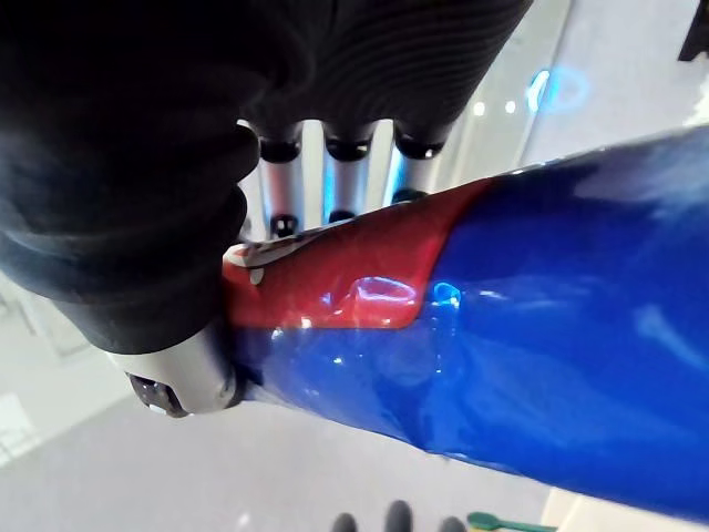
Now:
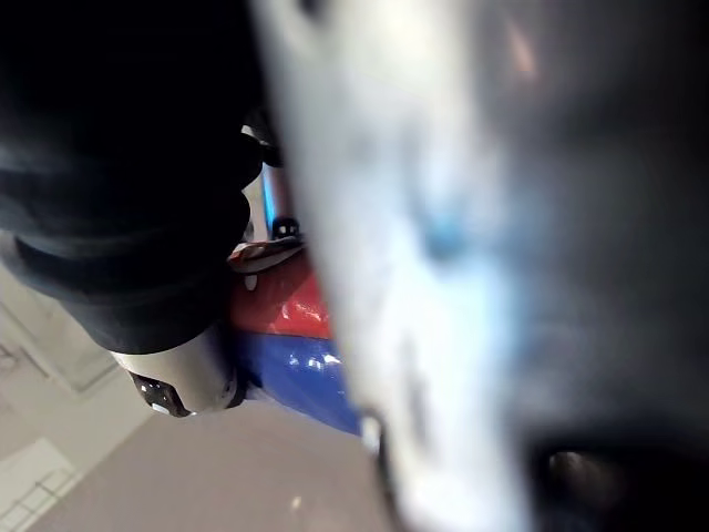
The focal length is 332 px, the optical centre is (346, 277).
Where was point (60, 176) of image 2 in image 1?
on the gripper
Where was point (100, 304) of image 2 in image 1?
on the gripper
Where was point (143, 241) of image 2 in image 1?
on the gripper
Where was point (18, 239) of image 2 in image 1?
on the gripper
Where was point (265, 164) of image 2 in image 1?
on the gripper
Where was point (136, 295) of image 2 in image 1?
on the gripper
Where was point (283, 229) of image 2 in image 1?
on the gripper
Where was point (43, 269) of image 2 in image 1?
on the gripper
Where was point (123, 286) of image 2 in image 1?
on the gripper
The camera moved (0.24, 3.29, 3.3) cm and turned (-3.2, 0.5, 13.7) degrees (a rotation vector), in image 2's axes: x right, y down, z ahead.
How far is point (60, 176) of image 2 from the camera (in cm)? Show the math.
In image 1: it moves with the camera, so can't triangulate
Depth ≈ 5.1 cm
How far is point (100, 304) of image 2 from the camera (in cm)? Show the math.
In image 1: it moves with the camera, so can't triangulate
Depth ≈ 7.0 cm
